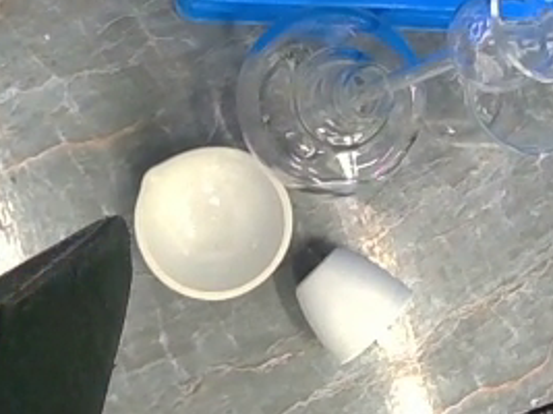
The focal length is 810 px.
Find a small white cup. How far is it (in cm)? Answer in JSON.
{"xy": [353, 299], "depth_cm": 34.3}
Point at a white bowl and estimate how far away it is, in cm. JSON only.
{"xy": [210, 210], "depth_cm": 34.6}
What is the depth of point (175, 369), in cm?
35.7
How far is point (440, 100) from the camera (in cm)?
39.3
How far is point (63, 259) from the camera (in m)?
0.12
